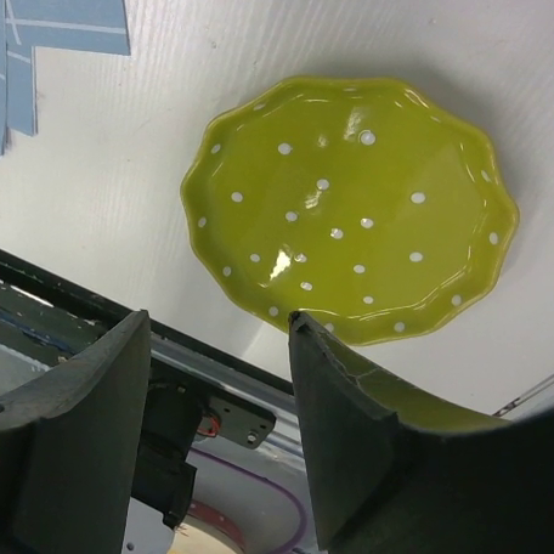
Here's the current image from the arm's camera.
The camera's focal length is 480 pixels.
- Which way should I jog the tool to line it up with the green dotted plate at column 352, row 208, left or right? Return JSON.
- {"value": "right"}
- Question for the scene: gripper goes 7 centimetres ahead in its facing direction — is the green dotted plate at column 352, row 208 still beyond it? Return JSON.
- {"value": true}
